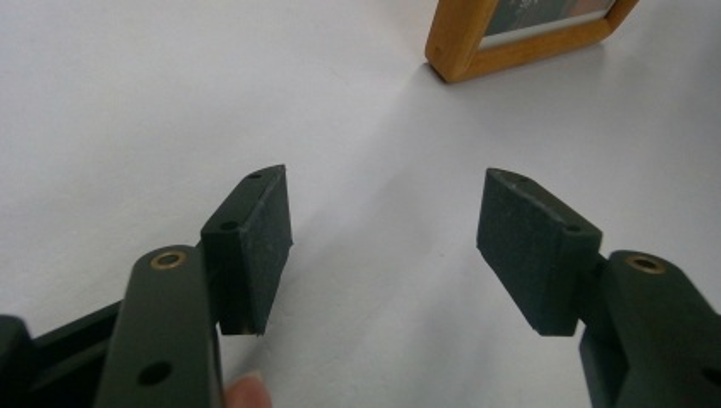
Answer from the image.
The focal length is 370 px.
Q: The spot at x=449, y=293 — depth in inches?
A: 4.9 in
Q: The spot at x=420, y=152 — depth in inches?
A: 5.9 in
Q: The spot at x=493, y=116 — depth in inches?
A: 6.6 in
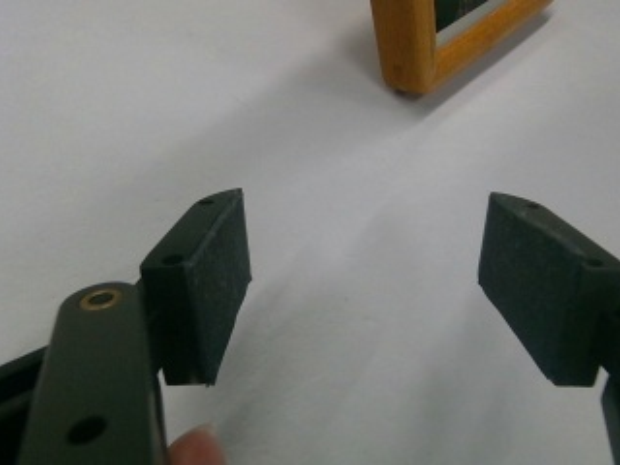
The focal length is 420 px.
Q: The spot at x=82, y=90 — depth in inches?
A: 6.5 in
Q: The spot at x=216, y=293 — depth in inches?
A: 3.2 in
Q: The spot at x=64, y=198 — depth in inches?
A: 5.5 in
